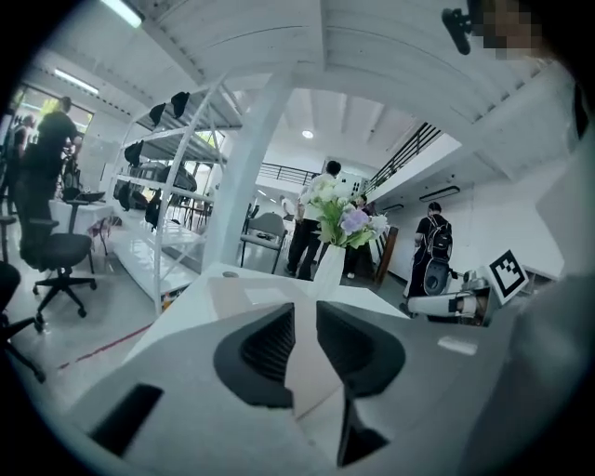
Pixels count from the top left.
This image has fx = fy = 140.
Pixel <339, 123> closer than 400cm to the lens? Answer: No.
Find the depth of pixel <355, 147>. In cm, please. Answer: Roughly 666.0cm.
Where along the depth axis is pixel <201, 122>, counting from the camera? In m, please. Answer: Roughly 1.157m.
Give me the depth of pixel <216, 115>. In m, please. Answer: Roughly 1.050m.
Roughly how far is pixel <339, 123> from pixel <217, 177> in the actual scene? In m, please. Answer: Roughly 6.918m.
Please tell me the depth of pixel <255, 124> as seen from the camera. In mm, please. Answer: Roughly 1057mm.
